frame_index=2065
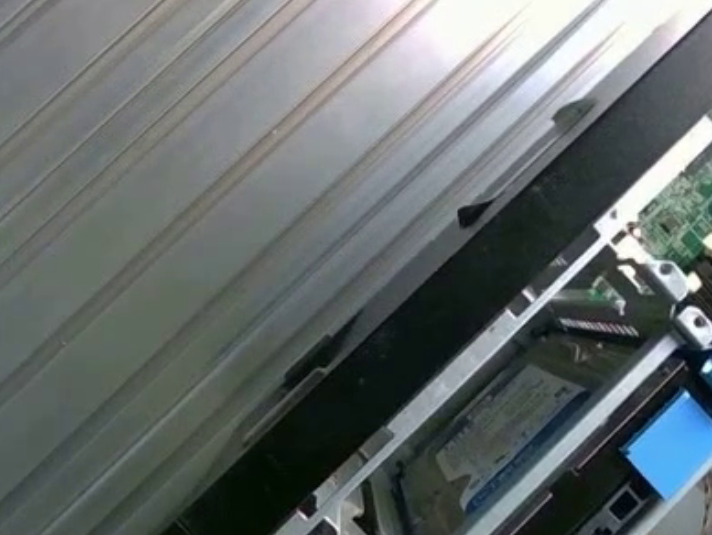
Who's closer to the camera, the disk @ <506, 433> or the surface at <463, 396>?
the disk @ <506, 433>
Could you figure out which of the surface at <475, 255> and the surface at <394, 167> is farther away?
the surface at <394, 167>
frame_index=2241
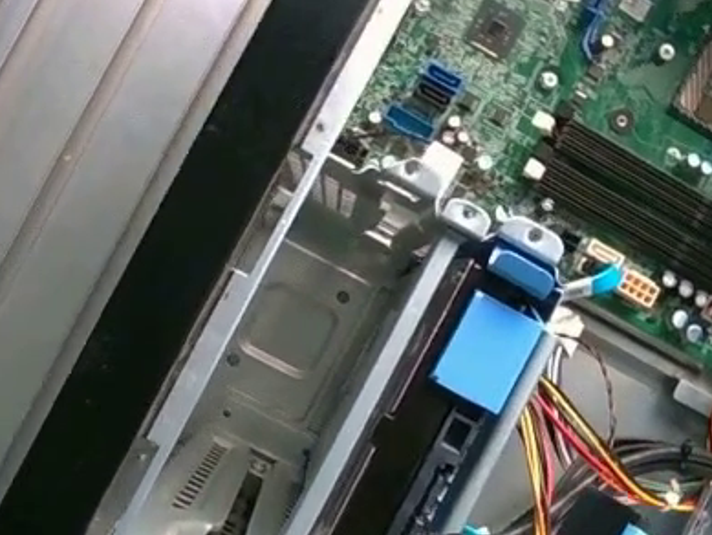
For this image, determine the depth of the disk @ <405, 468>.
about 18.6 centimeters
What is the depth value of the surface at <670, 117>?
about 32.7 centimeters
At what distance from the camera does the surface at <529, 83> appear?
about 32.5 centimeters
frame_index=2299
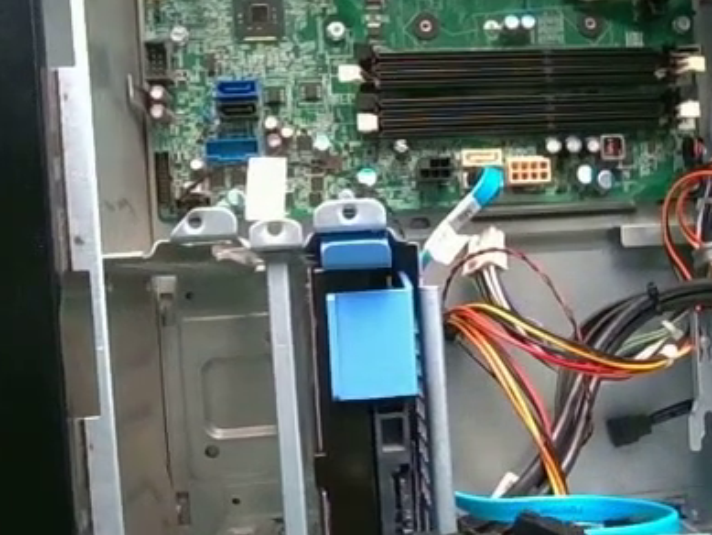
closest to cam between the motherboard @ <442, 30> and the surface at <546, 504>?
the surface at <546, 504>
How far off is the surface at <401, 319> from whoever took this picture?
about 17.4 centimeters
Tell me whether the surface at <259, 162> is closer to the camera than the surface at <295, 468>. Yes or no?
no
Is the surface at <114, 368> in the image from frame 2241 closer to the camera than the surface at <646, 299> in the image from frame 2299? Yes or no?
yes
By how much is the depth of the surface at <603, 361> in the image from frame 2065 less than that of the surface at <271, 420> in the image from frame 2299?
7.5 centimeters
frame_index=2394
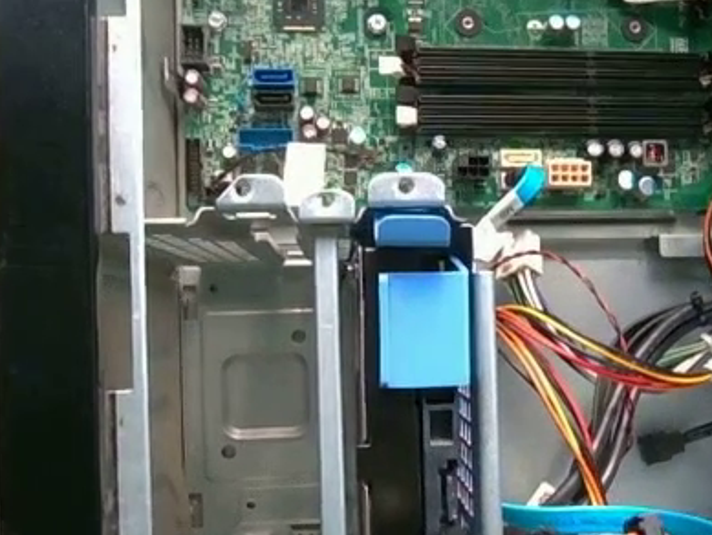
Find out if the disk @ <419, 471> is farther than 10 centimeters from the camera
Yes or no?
yes
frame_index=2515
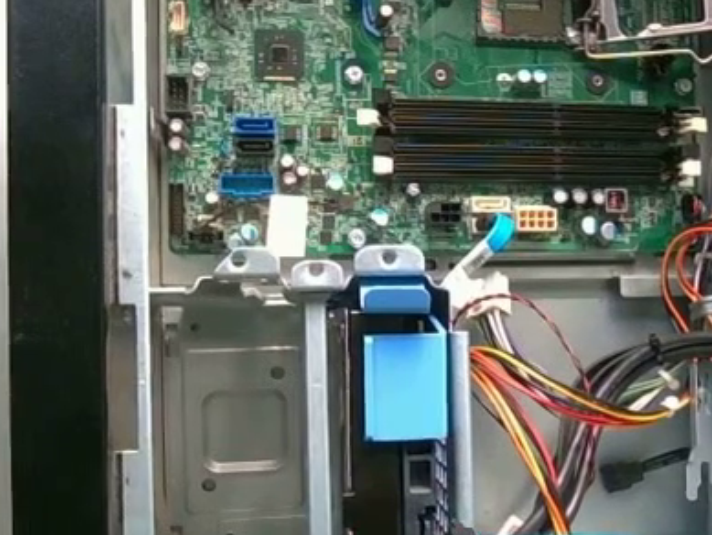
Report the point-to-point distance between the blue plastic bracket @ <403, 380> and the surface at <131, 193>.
about 7.6 centimeters
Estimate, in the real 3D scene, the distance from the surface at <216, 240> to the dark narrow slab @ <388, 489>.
about 16.2 centimeters
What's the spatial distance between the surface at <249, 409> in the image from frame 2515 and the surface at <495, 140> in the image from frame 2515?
about 16.2 centimeters
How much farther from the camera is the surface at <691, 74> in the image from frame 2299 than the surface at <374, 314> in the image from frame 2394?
14.4 centimeters
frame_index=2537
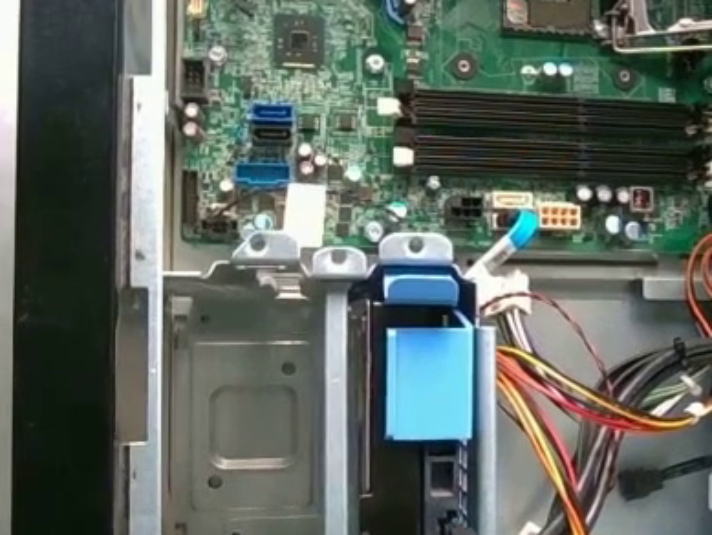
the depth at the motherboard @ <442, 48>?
about 31.6 centimeters
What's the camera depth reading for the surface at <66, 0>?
about 15.0 centimeters
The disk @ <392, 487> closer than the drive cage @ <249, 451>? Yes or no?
yes
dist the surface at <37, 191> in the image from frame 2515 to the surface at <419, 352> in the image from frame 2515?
about 9.2 centimeters
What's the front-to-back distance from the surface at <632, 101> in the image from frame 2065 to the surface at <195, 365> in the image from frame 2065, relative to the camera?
about 17.2 centimeters
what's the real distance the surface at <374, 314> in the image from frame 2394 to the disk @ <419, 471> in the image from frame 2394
about 3.8 centimeters
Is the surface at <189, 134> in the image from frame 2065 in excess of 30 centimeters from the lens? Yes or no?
yes
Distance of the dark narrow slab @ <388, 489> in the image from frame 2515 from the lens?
about 17.8 centimeters
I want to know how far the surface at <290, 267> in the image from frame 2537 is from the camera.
about 18.4 centimeters
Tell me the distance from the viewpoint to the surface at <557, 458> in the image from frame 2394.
about 31.3 centimeters
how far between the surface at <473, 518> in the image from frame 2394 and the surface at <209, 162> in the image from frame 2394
about 18.9 centimeters
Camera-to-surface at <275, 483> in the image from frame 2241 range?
about 29.3 centimeters
